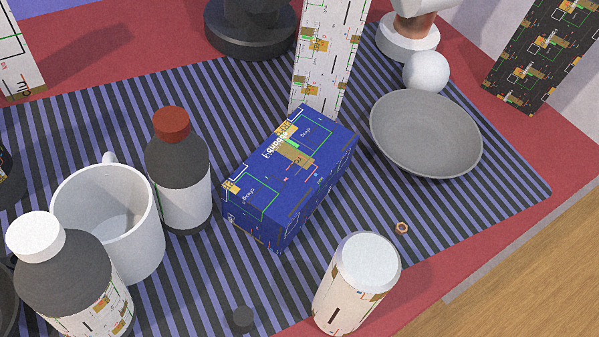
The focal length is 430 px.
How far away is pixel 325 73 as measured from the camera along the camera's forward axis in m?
0.49

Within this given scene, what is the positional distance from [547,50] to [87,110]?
2.005 ft

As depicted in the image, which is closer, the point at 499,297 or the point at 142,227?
the point at 142,227

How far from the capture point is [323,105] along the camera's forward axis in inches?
20.97

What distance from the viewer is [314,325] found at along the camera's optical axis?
0.44 meters

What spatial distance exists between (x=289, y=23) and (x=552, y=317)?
1239 mm

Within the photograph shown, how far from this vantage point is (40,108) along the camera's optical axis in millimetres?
549

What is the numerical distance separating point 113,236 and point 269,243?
0.17 meters

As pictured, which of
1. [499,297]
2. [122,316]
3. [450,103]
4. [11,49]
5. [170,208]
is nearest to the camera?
[122,316]

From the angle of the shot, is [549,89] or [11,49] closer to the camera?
[11,49]

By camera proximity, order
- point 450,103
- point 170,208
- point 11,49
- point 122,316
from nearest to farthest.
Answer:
point 122,316
point 170,208
point 11,49
point 450,103

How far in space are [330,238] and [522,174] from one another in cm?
29.1

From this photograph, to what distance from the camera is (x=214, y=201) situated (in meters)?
0.50

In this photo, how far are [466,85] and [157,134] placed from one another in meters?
0.51

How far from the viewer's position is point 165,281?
1.456ft

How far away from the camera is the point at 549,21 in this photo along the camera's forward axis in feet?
1.85

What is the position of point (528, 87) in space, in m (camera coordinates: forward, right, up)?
(0.633, 0.334, 0.117)

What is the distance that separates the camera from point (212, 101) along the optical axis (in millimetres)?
593

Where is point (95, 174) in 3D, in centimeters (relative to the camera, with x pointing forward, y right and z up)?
(40.7, -19.1, -0.5)

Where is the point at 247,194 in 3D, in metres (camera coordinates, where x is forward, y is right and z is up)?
(0.437, -0.052, -0.026)

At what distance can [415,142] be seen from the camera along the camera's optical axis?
59.2 cm

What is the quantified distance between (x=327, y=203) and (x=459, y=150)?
0.663 feet

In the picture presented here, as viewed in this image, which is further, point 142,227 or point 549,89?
point 549,89
